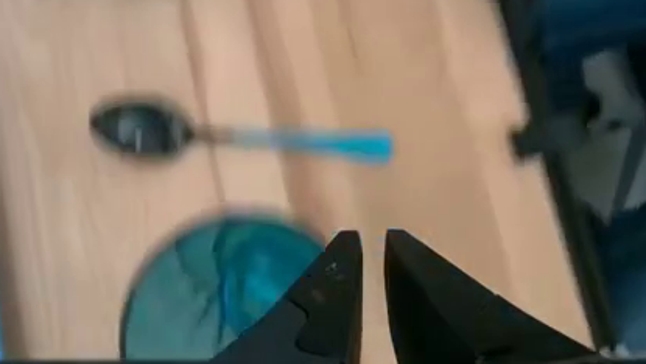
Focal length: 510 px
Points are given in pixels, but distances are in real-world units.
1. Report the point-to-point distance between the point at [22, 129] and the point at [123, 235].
About 102 mm.
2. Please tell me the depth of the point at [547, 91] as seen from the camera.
About 369 mm.
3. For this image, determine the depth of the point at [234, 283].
About 339 mm.
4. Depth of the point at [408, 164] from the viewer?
About 356 mm.
